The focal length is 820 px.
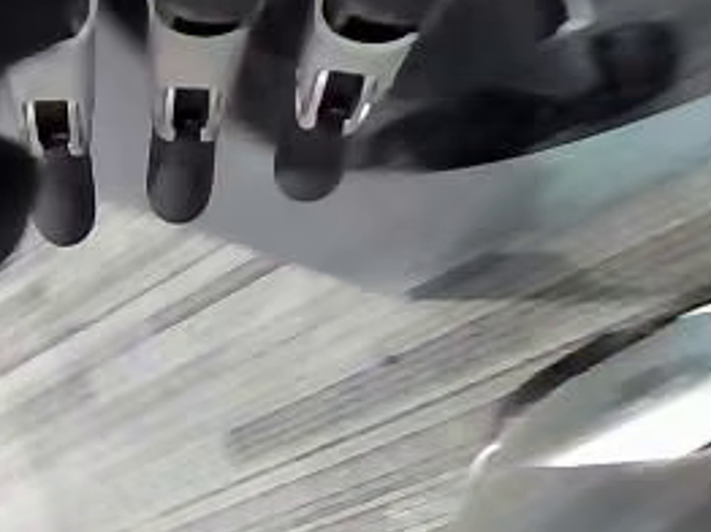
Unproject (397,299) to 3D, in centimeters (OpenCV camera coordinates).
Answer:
(2.8, 2.5, 60.2)

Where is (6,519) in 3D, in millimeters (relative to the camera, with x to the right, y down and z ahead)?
(-313, 232, 693)

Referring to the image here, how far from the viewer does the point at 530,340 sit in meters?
0.57

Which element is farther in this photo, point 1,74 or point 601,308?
point 601,308

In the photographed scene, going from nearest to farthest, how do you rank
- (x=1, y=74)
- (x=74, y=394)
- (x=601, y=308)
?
(x=1, y=74) < (x=601, y=308) < (x=74, y=394)

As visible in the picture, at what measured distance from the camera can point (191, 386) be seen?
64.8cm

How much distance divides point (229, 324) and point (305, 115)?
0.52 m

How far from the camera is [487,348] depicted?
58.3 centimetres

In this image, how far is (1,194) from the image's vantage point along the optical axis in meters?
0.05

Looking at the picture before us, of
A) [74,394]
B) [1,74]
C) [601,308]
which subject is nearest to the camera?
[1,74]

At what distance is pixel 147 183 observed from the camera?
15.9 centimetres

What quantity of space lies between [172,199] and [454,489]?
1.562ft

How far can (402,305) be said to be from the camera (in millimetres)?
602

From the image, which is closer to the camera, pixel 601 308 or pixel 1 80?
pixel 1 80

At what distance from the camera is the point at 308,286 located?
24.57 inches

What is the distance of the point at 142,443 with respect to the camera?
658mm

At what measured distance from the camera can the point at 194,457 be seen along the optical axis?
2.109ft

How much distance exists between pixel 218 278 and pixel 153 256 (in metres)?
0.06

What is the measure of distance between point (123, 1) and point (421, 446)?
498mm

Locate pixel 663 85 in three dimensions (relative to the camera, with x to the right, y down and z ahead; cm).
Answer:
(7.6, -4.5, 23.6)

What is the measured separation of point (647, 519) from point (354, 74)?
8.0 centimetres

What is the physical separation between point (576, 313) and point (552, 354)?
0.098 ft

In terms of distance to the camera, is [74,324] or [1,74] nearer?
[1,74]
